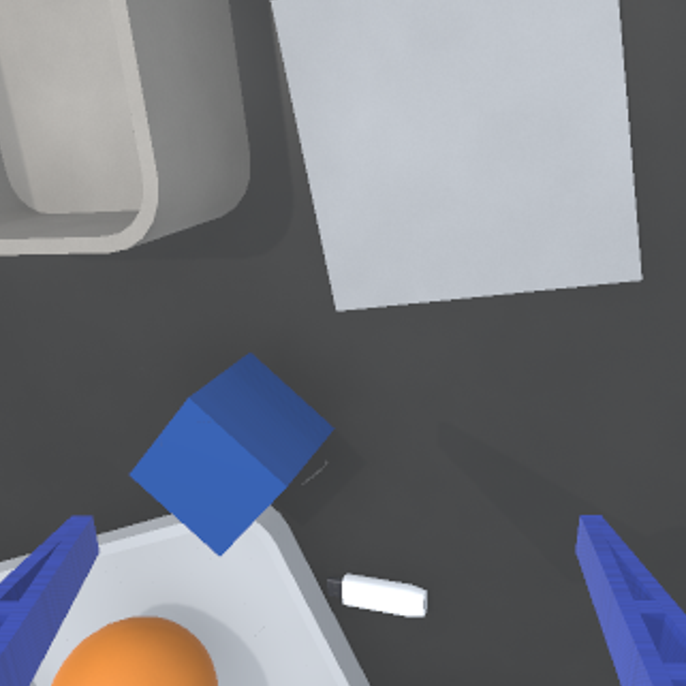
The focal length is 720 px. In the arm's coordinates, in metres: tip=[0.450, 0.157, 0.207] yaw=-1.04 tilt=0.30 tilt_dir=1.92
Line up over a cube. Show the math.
Cube: at (231, 451)
Spot straight below the gripper: (458, 338)
Error right in the image: about -0.064 m
Error up in the image: about -0.030 m
Image right, in the arm's axes = (cos(yaw), sin(yaw)) = (cos(-1.04), sin(-1.04)) = (0.506, -0.862)
Image up, in the arm's axes = (-sin(yaw), cos(yaw)) = (0.862, 0.506)
Move = error right * image right + error up * image up = -0.064 * (0.506, -0.862) + (-0.030) * (0.862, 0.506) = (-0.058, 0.040) m
Target = tip + move = (0.450, 0.157) + (-0.058, 0.040) = (0.392, 0.197) m
Length of the move = sqrt((-0.058)^2 + 0.040^2) = 0.070 m
Lined up before moving (within 0.02 m)? 0.070 >= 0.02, so no
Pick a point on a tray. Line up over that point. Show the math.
Tray: at (234, 625)
Spot straight below the gripper: (458, 338)
Error right in the image: about -0.095 m
Error up in the image: about -0.139 m
Image right, in the arm's axes = (cos(yaw), sin(yaw)) = (cos(-1.04), sin(-1.04)) = (0.506, -0.862)
Image up, in the arm's axes = (-sin(yaw), cos(yaw)) = (0.862, 0.506)
Move = error right * image right + error up * image up = -0.095 * (0.506, -0.862) + (-0.139) * (0.862, 0.506) = (-0.168, 0.012) m
Target = tip + move = (0.450, 0.157) + (-0.168, 0.012) = (0.282, 0.169) m
Length of the move = sqrt((-0.168)^2 + 0.012^2) = 0.168 m
Lined up before moving (within 0.02 m)? 0.168 >= 0.02, so no
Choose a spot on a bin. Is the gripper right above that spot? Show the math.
Bin: at (22, 30)
Spot straight below the gripper: (458, 338)
Error right in the image: about -0.153 m
Error up in the image: about 0.098 m
Image right, in the arm's axes = (cos(yaw), sin(yaw)) = (cos(-1.04), sin(-1.04)) = (0.506, -0.862)
Image up, in the arm's axes = (-sin(yaw), cos(yaw)) = (0.862, 0.506)
Move = error right * image right + error up * image up = -0.153 * (0.506, -0.862) + 0.098 * (0.862, 0.506) = (0.007, 0.181) m
Target = tip + move = (0.450, 0.157) + (0.007, 0.181) = (0.457, 0.338) m
Length of the move = sqrt(0.007^2 + 0.181^2) = 0.181 m
Lined up (within 0.02 m)? 0.181 >= 0.02, so no
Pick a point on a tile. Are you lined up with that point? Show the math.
Tile: at (469, 120)
Spot straight below the gripper: (458, 338)
Error right in the image: about 0.002 m
Error up in the image: about 0.070 m
Image right, in the arm's axes = (cos(yaw), sin(yaw)) = (cos(-1.04), sin(-1.04)) = (0.506, -0.862)
Image up, in the arm's axes = (-sin(yaw), cos(yaw)) = (0.862, 0.506)
Move = error right * image right + error up * image up = 0.002 * (0.506, -0.862) + 0.070 * (0.862, 0.506) = (0.061, 0.034) m
Target = tip + move = (0.450, 0.157) + (0.061, 0.034) = (0.511, 0.191) m
Length of the move = sqrt(0.061^2 + 0.034^2) = 0.070 m
Lined up (within 0.02 m)? 0.070 >= 0.02, so no
